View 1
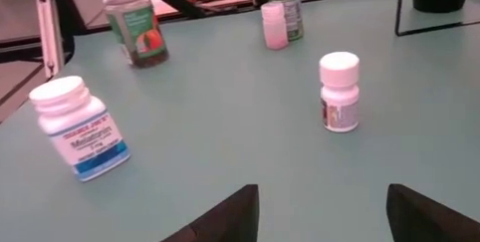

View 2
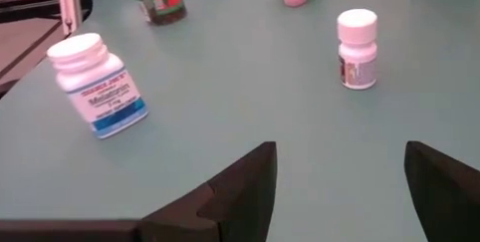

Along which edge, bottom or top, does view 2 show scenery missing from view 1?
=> bottom
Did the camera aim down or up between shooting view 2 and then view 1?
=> up
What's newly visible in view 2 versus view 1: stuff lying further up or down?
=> down
